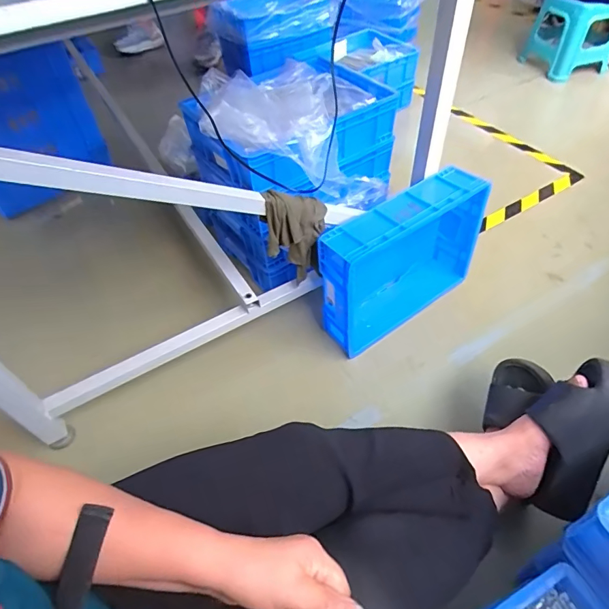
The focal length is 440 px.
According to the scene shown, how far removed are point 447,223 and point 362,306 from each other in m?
0.285

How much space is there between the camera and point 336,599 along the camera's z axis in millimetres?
351

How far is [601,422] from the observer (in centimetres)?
63.6

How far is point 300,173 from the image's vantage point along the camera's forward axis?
2.999 ft

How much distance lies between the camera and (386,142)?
3.343ft

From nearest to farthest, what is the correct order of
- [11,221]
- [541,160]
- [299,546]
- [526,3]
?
[299,546] → [11,221] → [541,160] → [526,3]

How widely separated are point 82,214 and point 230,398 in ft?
2.879

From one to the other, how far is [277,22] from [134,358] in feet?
4.384

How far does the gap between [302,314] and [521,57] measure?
5.079 feet

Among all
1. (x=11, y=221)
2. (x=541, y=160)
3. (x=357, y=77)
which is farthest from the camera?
(x=541, y=160)

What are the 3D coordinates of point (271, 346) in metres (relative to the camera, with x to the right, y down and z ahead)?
(-0.080, 0.102, 1.058)

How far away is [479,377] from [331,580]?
65.3 cm

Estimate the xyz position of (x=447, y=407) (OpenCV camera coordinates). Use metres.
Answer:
(0.298, 0.214, 0.906)

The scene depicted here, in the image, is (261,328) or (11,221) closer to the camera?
(261,328)

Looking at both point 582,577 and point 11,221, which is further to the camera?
point 11,221

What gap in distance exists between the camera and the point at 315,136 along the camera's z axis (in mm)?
836

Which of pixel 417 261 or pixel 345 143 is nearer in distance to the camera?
pixel 345 143

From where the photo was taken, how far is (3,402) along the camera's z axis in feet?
2.373

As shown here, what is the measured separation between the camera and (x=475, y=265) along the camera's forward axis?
3.874 feet

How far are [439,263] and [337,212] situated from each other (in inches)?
14.45

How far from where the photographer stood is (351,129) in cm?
92.4

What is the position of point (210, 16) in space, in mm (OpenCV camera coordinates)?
(-336, -1028, 1556)

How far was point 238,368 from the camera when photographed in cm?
104.2
